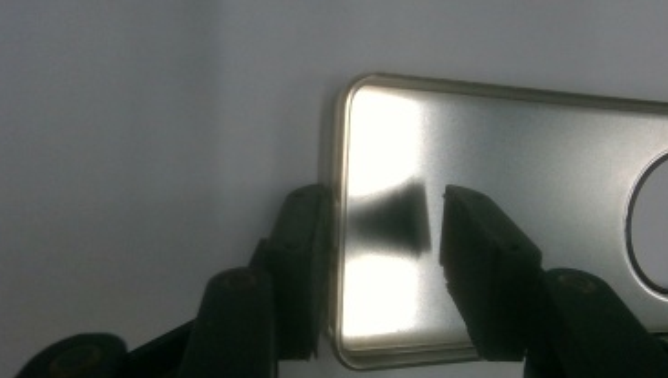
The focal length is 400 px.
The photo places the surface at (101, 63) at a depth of 0.10 meters.
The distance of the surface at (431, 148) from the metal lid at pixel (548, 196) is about 0.04 meters.
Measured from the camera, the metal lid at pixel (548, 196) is 0.13 meters away.
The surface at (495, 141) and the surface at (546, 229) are 0.03 meters apart.
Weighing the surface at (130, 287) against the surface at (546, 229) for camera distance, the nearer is the surface at (130, 287).
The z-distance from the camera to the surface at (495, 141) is 0.12 meters.
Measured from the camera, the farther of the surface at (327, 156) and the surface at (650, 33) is the surface at (650, 33).
